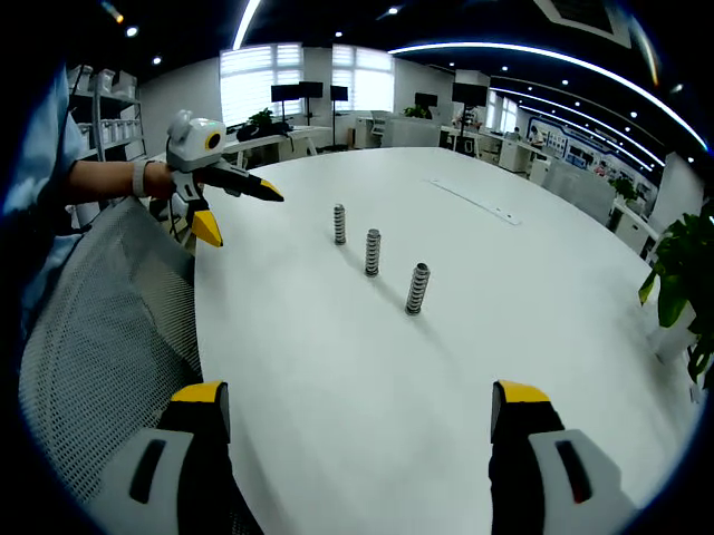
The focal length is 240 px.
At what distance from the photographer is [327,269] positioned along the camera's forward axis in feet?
0.972

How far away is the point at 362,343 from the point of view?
213mm

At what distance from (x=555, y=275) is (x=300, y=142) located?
270.6cm

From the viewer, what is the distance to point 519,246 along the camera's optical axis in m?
0.354

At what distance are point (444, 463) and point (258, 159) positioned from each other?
376.8cm

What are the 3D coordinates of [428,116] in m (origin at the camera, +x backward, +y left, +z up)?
(-3.871, -1.377, 3.261)

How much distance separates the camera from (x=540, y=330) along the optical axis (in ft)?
0.708

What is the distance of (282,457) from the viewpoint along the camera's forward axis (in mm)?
129

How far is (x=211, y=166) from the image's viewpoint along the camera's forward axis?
0.838 feet

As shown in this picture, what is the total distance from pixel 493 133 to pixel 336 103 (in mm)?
4005

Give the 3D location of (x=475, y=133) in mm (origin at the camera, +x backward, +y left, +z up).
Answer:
(-3287, -2043, 2555)

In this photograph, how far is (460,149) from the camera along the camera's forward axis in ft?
10.686

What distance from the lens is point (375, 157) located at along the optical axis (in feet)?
2.611

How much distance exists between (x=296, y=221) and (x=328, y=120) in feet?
15.431

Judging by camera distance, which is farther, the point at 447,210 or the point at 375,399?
the point at 447,210

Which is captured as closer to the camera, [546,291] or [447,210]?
[546,291]

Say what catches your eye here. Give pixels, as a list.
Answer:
- mesh chair (100,334)

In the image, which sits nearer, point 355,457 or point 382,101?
point 355,457
